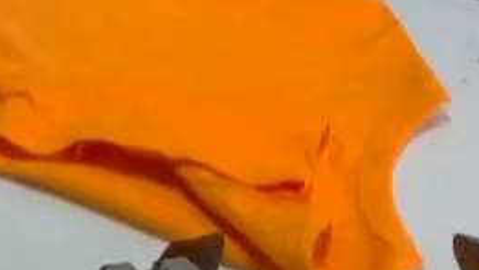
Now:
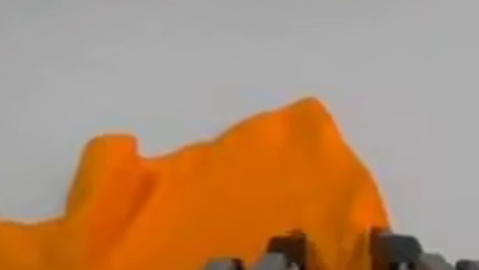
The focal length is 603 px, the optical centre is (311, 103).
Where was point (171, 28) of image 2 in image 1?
out of view
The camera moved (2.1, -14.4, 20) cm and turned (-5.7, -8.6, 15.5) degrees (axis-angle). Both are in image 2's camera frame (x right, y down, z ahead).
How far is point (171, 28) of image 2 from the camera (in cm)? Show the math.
Same point in image 1: out of view, so can't triangulate
Depth ≈ 40.7 cm
